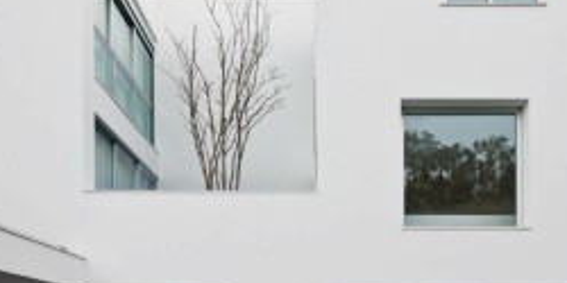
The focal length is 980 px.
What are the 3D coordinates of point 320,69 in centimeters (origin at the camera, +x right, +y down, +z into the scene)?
(45, -86, 1172)

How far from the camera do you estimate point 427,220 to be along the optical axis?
38.3 ft

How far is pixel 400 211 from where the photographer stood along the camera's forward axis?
11.5 m

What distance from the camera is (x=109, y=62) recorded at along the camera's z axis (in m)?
14.1

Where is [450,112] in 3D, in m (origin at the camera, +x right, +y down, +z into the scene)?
(2.02, -0.36, 11.83)

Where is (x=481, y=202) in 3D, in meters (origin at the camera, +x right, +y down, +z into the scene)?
(2.38, 0.74, 11.65)

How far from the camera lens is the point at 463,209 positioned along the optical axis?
11678mm

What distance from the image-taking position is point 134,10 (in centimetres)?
1603

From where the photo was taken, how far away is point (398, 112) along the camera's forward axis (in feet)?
38.1

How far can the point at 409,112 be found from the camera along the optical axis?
11874 millimetres

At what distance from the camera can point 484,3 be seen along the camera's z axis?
38.1ft

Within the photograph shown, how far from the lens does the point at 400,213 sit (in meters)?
11.5
